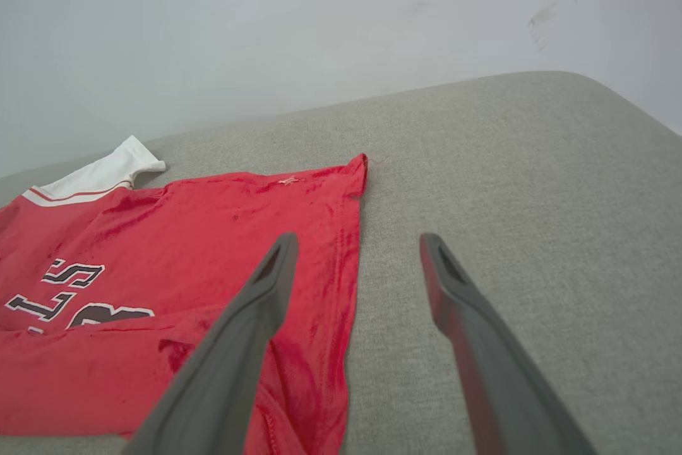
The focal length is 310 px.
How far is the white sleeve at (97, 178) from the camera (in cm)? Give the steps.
Real size ≈ 12.9 cm
Edge pixels: (45, 206), (149, 152)
Size in pixels = √((149 − 45)² + (206 − 152)²) = 117 px
Depth = focal length × real size ÷ size in pixels = 310 × 12.9 ÷ 117 = 34.2 cm
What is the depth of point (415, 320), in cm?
19.1
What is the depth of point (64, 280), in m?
0.259
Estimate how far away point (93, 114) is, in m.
0.597
